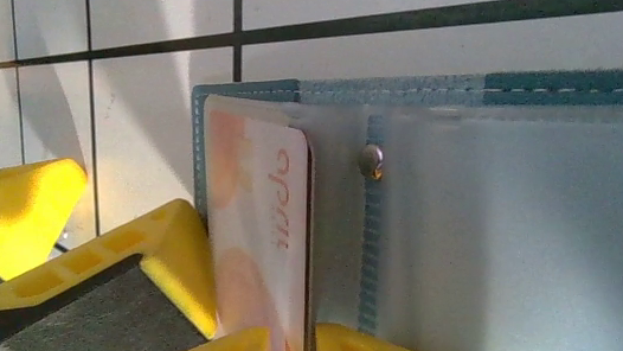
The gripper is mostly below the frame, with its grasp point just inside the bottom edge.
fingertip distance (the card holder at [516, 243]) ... 4.8 cm.
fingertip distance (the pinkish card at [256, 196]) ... 3.3 cm.
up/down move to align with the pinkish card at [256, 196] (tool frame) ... 2.2 cm up.
